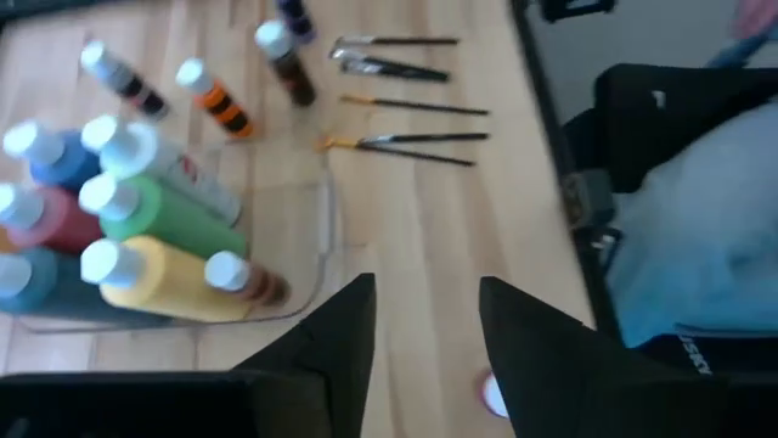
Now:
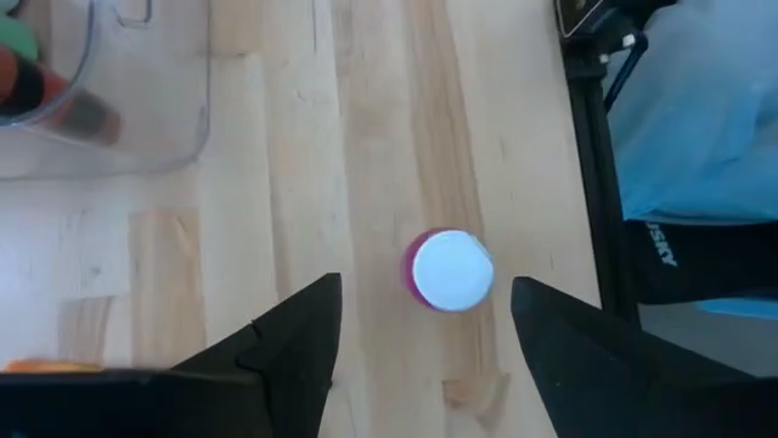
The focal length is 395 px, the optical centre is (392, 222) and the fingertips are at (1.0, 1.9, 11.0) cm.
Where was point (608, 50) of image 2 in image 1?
[598, 242]
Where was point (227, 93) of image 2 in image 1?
[355, 269]
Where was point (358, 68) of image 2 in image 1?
[436, 253]
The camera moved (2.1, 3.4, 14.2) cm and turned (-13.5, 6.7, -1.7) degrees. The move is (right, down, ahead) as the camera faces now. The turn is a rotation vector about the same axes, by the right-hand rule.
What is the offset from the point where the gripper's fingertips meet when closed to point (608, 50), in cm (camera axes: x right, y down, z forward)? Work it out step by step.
Match in image 1: (598, 242)
Lens distortion: small
With the camera's turn undone = (598, 242) rotated by (13.5, -6.7, 1.7) degrees = (545, 155)
Parallax in y = 155 - 50 = 105 px
Pixels from centre = 155 - 222 = -67 px
Depth = (focal length × move down - pixels from centre × move ahead) / parallax = (395 × 3.4 - (-67) × 14.2) / 105 = (1343 - (-951.4)) / 105 = 2294.4 / 105 = 21.9 cm
Right of the camera ≈ 12.2 cm
Down from the camera ≈ -9.6 cm
Offset = (right, down, depth) - fingertips = (12.2, -9.6, 21.9) - (1.0, 1.9, 11.0) = (11.2, -11.5, 10.9) cm
Would the fingertips close on that exact spot? no
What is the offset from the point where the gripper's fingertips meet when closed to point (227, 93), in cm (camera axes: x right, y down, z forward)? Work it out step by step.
Match in image 1: (355, 269)
Lens distortion: small
With the camera's turn undone = (355, 269) rotated by (13.5, -6.7, 1.7) degrees = (307, 174)
Parallax in y = 174 - 93 = 81 px
Pixels from centre = 174 - 222 = -48 px
Depth = (focal length × move down - pixels from centre × move ahead) / parallax = (395 × 3.4 - (-48) × 14.2) / 81 = (1343 - (-681.6)) / 81 = 2024.6 / 81 = 25.0 cm
Right of the camera = (x - centre x) × depth / focal length = (227 - 392) × 25.0 / 395 = -10.4 cm
Down from the camera = (y - centre y) × depth / focal length = (93 - 222) × 25.0 / 395 = -8.2 cm
Offset = (right, down, depth) - fingertips = (-10.4, -8.2, 25.0) - (1.0, 1.9, 11.0) = (-11.4, -10.1, 14.0) cm
Would the fingertips close on that exact spot? no
